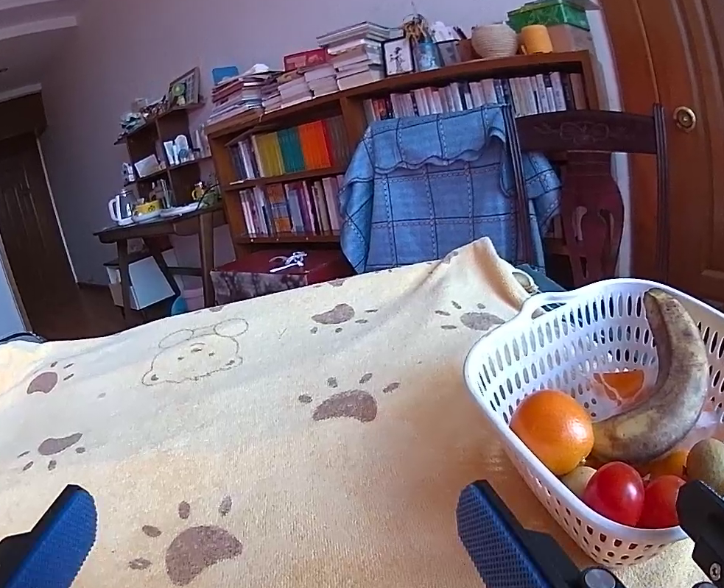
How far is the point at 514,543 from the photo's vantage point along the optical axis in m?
0.080

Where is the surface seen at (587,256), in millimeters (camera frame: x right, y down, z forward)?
(558, -107, 1021)

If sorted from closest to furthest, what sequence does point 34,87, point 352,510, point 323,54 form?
point 352,510 < point 323,54 < point 34,87

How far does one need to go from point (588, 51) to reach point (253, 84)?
50.23 inches

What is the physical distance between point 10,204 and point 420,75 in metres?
5.028

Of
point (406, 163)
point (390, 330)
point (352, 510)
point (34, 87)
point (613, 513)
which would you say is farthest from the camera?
point (34, 87)

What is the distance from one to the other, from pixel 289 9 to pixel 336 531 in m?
2.037

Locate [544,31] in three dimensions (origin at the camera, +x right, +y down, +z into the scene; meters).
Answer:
(0.521, -0.715, 1.008)

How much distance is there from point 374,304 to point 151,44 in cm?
282.6

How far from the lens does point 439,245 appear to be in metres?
1.251

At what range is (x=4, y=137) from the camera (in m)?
3.692

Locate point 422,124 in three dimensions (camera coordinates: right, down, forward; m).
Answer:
(0.178, -0.466, 1.181)

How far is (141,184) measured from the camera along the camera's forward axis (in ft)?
8.943

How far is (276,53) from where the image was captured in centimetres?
183.5

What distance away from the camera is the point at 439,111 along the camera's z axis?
1.343 meters

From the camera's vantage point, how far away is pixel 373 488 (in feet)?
0.808

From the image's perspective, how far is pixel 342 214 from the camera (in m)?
1.396

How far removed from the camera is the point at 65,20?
284.0cm

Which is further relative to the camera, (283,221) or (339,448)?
(283,221)

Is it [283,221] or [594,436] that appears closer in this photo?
[594,436]

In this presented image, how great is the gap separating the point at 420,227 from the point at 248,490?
109.1 centimetres

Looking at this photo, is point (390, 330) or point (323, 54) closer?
point (390, 330)

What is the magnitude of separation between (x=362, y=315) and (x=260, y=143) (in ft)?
5.409
